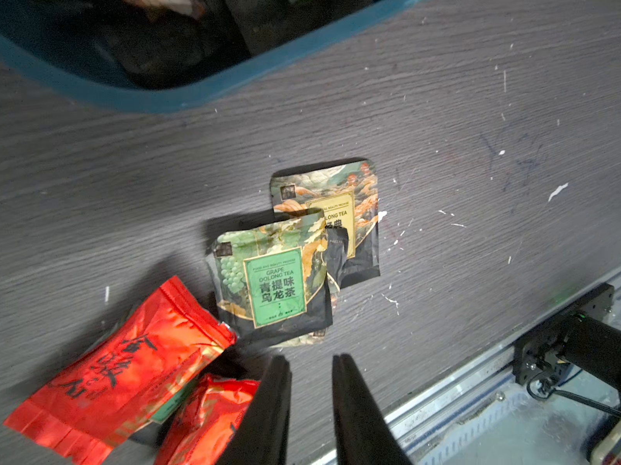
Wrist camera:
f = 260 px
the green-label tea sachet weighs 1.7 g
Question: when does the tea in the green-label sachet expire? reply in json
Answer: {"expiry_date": null, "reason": "can't tell from the photo"}

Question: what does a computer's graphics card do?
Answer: it handles the work of drawing images and video for the screen.

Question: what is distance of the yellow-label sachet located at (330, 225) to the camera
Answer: It's 17.8 cm away.

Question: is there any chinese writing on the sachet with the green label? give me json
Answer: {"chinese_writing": true}

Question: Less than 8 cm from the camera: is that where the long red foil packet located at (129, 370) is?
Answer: No

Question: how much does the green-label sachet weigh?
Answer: it weighs 1.7 g.

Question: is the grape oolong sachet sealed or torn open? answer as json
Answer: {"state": "sealed"}

